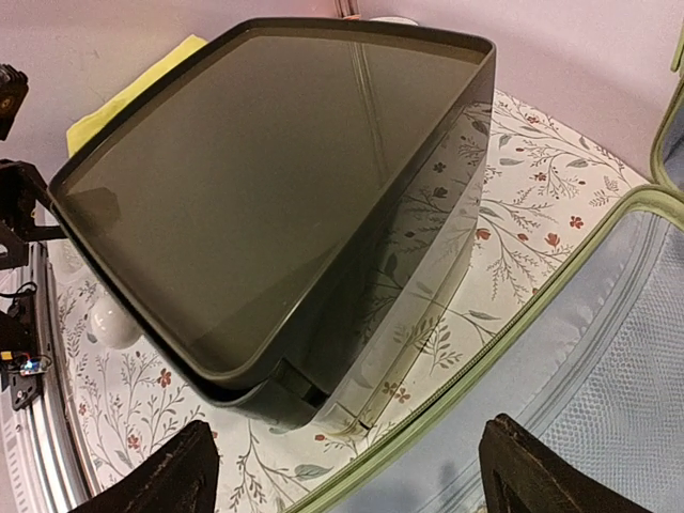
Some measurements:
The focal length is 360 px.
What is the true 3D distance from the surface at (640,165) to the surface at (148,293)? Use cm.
Around 50.8 centimeters
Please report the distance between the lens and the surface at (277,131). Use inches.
Around 6.0 inches
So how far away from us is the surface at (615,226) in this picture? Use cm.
Around 20.4 centimeters
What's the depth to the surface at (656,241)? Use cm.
Around 19.7 centimeters
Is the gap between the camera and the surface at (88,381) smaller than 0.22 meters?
Nope
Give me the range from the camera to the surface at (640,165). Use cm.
Around 34.0 centimeters
